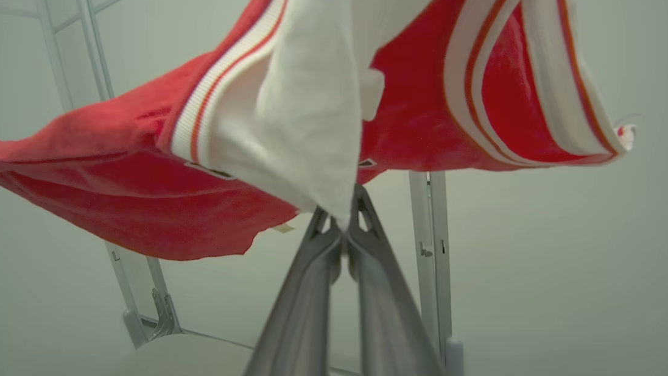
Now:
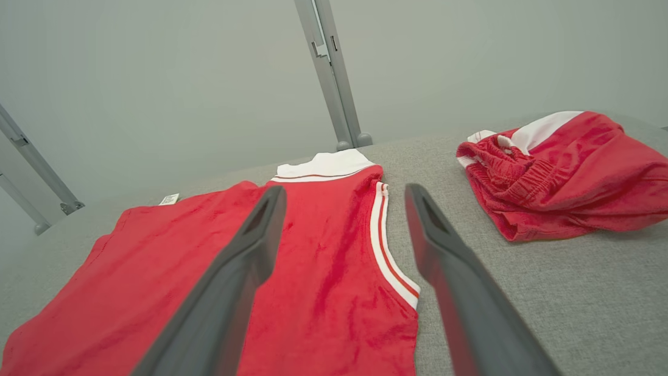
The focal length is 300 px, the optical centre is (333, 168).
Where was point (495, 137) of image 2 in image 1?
out of view
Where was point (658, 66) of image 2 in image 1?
out of view
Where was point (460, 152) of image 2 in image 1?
out of view
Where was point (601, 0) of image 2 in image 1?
out of view
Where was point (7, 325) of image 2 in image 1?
out of view
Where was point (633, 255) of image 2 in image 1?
out of view
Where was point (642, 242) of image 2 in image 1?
out of view
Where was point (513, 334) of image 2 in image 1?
on the gripper
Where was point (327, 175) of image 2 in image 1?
out of view
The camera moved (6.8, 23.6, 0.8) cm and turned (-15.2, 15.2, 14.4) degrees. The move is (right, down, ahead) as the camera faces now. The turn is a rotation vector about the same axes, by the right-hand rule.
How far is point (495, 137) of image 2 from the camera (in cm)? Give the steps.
Same point in image 1: out of view, so can't triangulate
Estimated depth ≈ 31.4 cm
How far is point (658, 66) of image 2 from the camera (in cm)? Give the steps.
Same point in image 1: out of view, so can't triangulate
Estimated depth ≈ 65.2 cm
